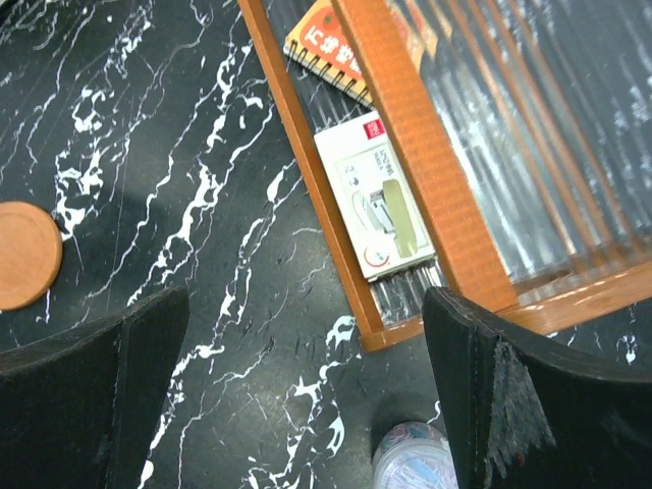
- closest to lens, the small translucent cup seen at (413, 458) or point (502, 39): the small translucent cup seen at (413, 458)
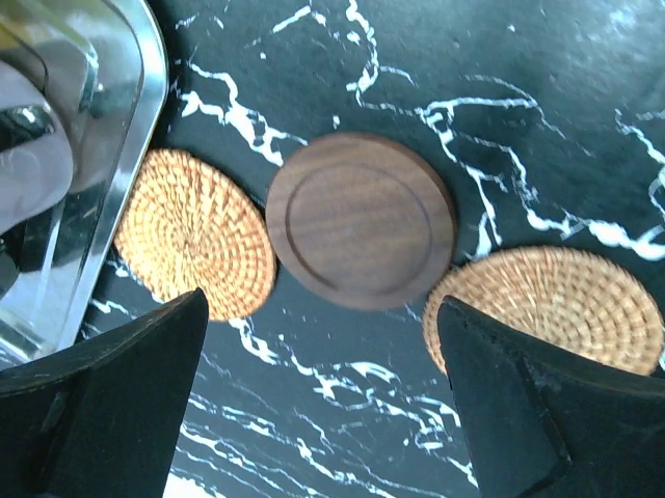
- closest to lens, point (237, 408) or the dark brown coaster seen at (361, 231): the dark brown coaster seen at (361, 231)
